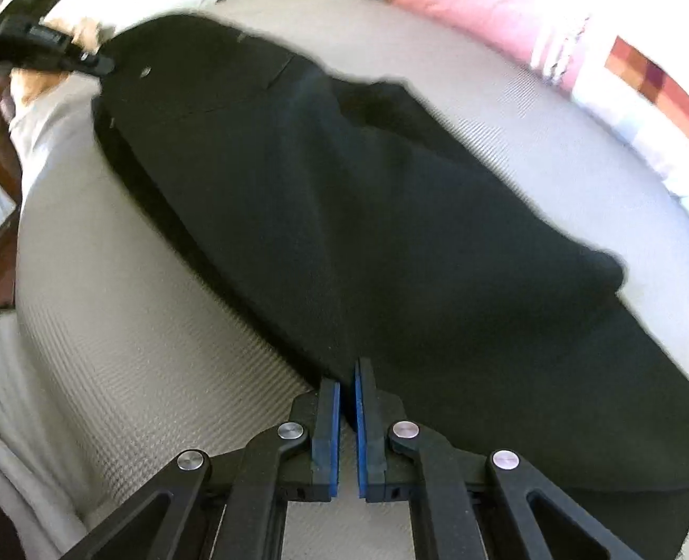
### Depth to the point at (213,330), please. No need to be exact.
Roughly 16 centimeters.

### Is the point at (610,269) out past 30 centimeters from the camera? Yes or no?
No.

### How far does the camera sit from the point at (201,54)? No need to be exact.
Roughly 20 centimeters.

